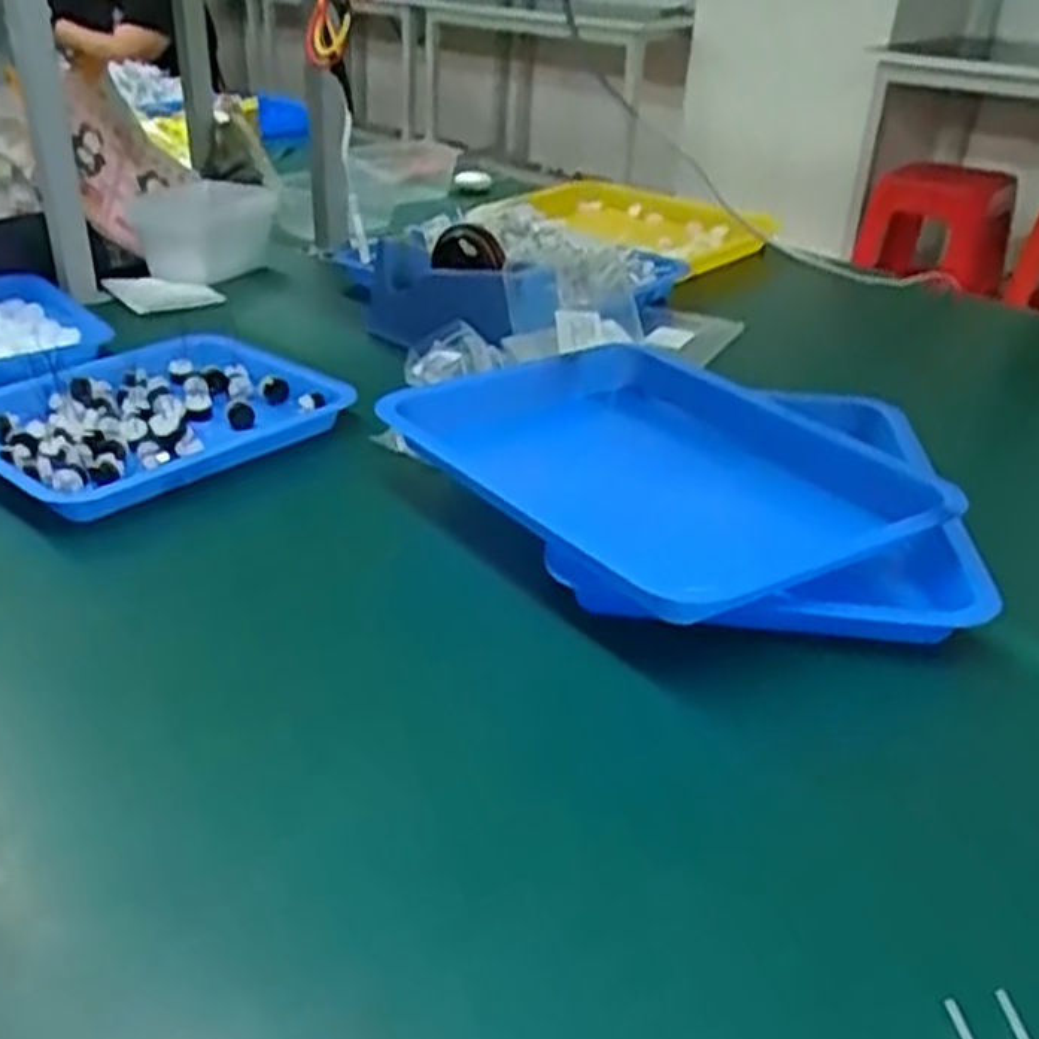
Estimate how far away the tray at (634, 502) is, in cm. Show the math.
Endpoints: (376, 406), (962, 510)
True size ~ 41.4 cm
Size in pixels = sqrt((962 - 376)**2 + (510 - 406)**2) = 595 px
Focal length ~ 1070 px
Depth = focal length * true size / size in pixels = 1070 * 41.4 / 595 = 74.5 cm
